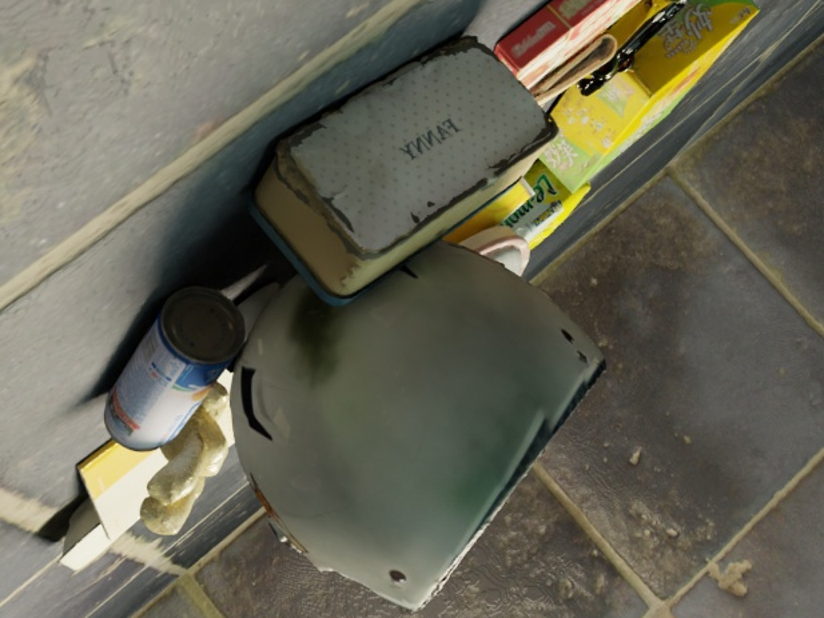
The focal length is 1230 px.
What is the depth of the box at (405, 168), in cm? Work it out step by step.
Edge pixels: (272, 241), (519, 79)
Real size ≈ 16.4 cm
Size in the image = sqrt((519 - 272)^2 + (241 - 79)^2) = 295 px
Distance = focal length * real size / size in the image = 1230 * 16.4 / 295 = 68.4 cm
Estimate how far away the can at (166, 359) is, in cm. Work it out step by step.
Edge pixels: (224, 294), (122, 446)
Real size ≈ 11.6 cm
Size in the image = sqrt((224 - 122)^2 + (446 - 294)^2) = 183 px
Distance = focal length * real size / size in the image = 1230 * 11.6 / 183 = 78.0 cm
